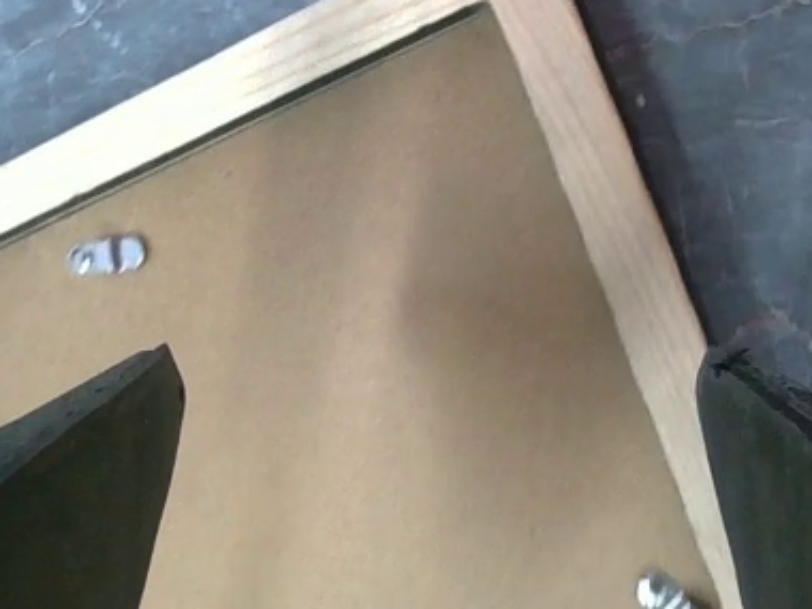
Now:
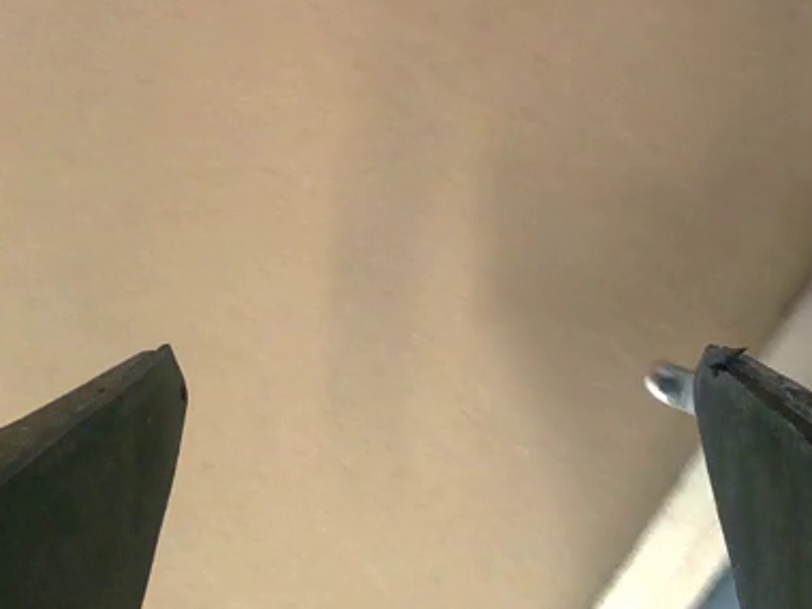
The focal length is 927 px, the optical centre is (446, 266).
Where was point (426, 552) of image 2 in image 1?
out of view
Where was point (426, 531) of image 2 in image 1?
out of view
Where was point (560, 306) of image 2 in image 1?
out of view
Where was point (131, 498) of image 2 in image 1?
on the gripper
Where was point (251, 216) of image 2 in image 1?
out of view
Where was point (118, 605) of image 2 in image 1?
on the gripper
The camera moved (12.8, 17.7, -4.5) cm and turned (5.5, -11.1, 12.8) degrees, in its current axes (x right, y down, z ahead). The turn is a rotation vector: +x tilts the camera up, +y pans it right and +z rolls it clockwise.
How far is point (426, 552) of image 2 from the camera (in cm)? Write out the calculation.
In image 1: out of view, so can't triangulate
Depth ≈ 22.3 cm
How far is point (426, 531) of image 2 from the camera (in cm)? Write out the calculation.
In image 1: out of view, so can't triangulate
Depth ≈ 22.3 cm
